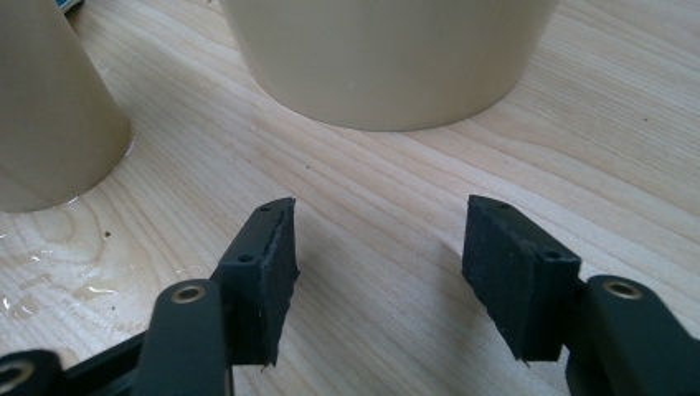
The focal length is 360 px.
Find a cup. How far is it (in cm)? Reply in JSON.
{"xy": [377, 65], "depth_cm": 11.2}
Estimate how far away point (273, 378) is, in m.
0.094
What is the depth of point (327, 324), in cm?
10.1
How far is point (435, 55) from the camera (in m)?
0.110
